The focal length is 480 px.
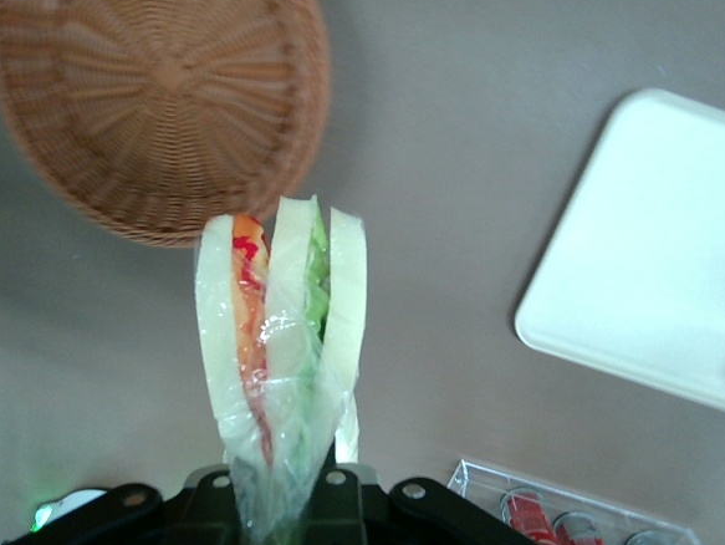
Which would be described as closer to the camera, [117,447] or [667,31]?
[667,31]

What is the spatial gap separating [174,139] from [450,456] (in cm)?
46.6

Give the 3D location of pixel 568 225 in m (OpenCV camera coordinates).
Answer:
(0.199, -0.045, 0.466)

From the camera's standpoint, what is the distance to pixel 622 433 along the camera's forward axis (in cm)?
55.0

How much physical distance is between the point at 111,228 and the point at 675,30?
0.523 m

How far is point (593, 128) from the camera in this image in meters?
0.435

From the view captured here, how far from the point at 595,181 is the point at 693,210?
98 mm

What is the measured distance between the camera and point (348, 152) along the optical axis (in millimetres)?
459

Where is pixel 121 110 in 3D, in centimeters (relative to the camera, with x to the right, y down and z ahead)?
(-22.6, -15.2, 44.9)

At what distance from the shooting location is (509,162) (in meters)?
0.452

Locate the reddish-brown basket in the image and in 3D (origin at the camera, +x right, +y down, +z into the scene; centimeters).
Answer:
[144, 95], at (-20.1, -16.4, 44.3)

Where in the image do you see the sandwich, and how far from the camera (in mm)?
(281, 345), 128 mm

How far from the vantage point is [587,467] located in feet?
1.872

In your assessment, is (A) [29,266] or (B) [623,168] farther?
(A) [29,266]

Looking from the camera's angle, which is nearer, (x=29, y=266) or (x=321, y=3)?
(x=321, y=3)

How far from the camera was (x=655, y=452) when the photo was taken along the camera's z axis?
55.6cm

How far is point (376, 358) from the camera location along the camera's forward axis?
1.771ft

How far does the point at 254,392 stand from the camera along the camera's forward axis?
4.82 inches

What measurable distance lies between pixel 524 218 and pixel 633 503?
0.394 meters
